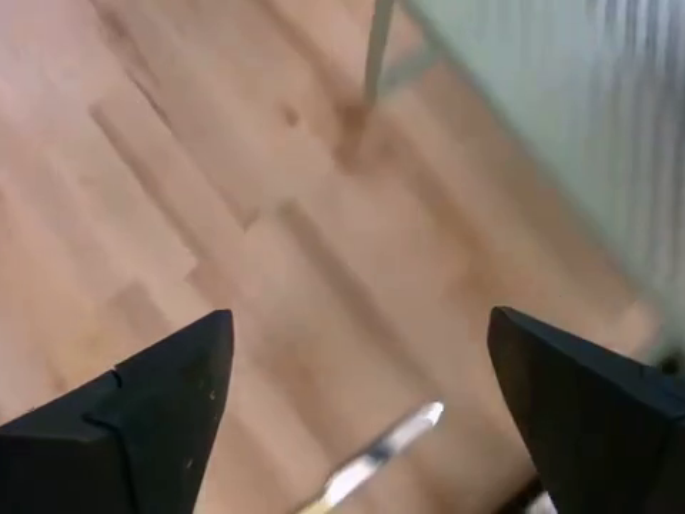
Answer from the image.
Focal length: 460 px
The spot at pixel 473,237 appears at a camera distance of 36.4 cm.
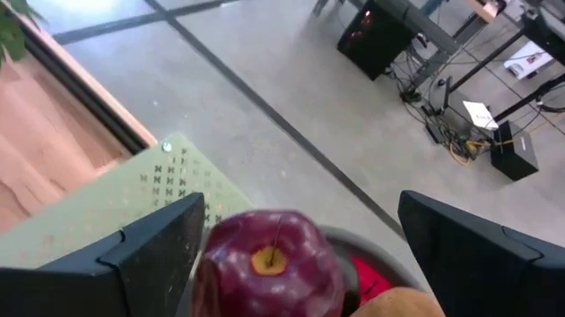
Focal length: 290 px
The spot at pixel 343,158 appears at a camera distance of 190.7 cm.
